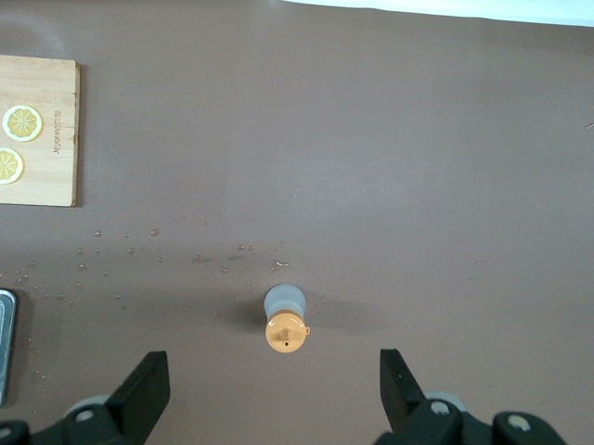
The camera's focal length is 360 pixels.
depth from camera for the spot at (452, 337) 64.3 cm.
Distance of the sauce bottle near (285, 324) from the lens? 46.7 cm.
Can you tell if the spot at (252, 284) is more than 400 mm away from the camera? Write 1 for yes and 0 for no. 1
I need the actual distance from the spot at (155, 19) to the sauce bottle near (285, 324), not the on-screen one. 54.3 cm.
